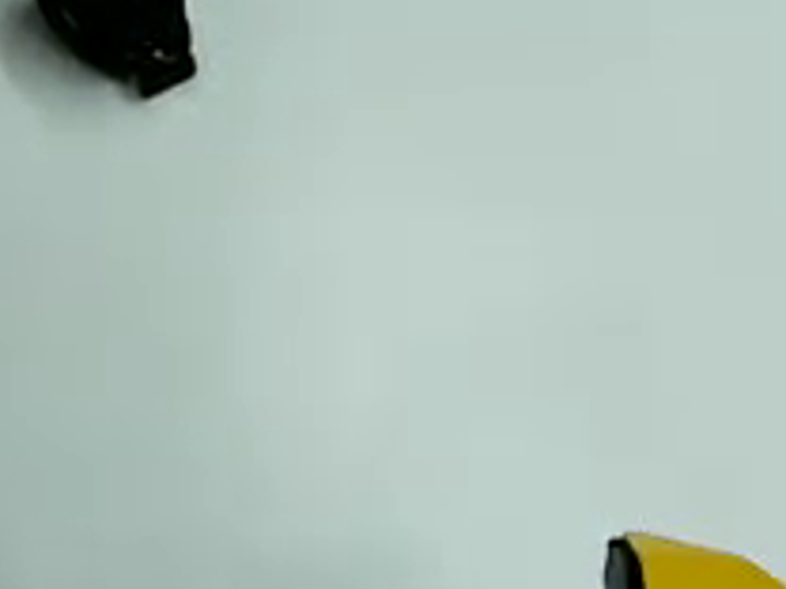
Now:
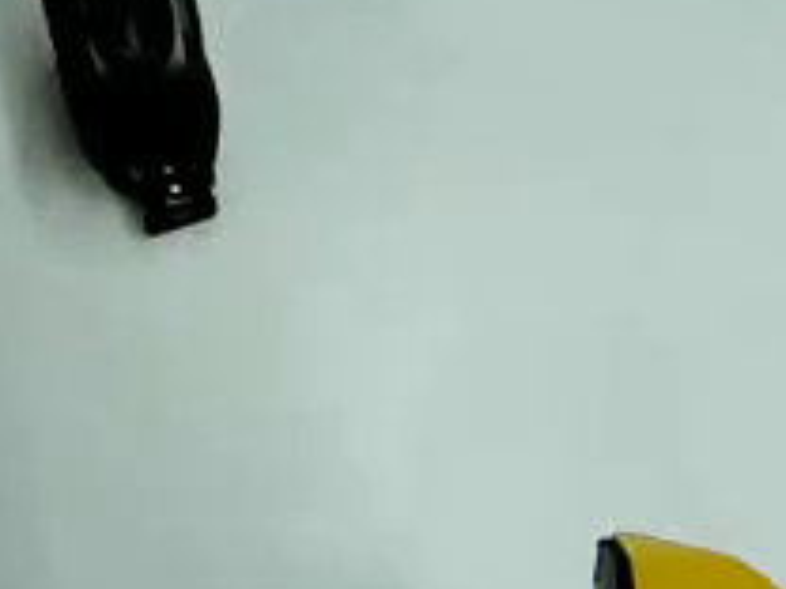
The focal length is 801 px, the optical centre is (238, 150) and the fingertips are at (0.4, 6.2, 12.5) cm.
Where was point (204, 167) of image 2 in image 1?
[181, 32]
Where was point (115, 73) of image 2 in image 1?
out of view
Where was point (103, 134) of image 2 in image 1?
[88, 24]
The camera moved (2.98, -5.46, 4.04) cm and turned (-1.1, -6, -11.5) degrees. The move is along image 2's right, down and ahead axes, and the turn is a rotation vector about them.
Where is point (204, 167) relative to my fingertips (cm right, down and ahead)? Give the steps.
Match in image 1: (181, 32)
Lens distortion: small
With the camera's turn undone = (181, 32) rotated by (1.1, 6, 11.5) degrees = (291, 16)
Parallax in y = 16 - 167 = -151 px
Pixels from centre = 16 - 150 = -134 px
Depth = (focal length * move down - pixels from centre * move ahead) / parallax = (801 * (-5.46) - (-134) * 4.04) / (-151) = (-4373.46 - (-541.36)) / (-151) = -3832.1 / (-151) = 25.4 cm
Right of the camera = (x - centre x) * depth / focal length = (204 - 238) * 25.4 / 801 = -1.1 cm
Down from the camera = (y - centre y) * depth / focal length = (167 - 150) * 25.4 / 801 = 0.5 cm
From the fingertips = (right, down, depth) - fingertips = (-1.1, 0.5, 25.4) - (0.4, 6.2, 12.5) = (-1.5, -5.7, 12.9) cm
Between the fingers? no
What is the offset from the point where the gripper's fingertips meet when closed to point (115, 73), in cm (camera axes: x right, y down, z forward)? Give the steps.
Match in image 1: out of view, so can't triangulate
Estimated depth ≈ 24.0 cm
Right of the camera = (x - centre x) * depth / focal length = (115 - 238) * 24.0 / 801 = -3.7 cm
Down from the camera = (y - centre y) * depth / focal length = (73 - 150) * 24.0 / 801 = -2.3 cm
From the fingertips = (right, down, depth) - fingertips = (-3.7, -2.3, 24.0) - (0.4, 6.2, 12.5) = (-4.1, -8.5, 11.5) cm
Between the fingers? no
